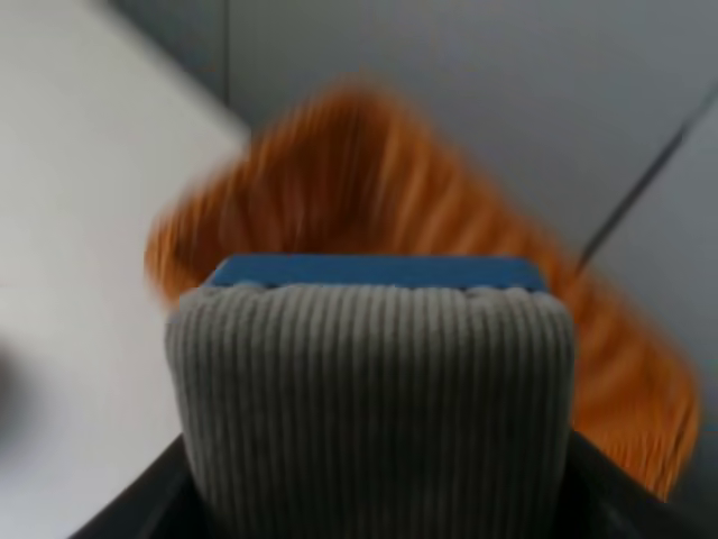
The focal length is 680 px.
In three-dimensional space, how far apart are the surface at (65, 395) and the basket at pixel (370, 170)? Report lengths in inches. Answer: Around 9.4 inches
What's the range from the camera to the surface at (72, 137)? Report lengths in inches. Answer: Around 18.7 inches
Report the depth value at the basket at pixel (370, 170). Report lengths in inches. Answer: Around 18.7 inches
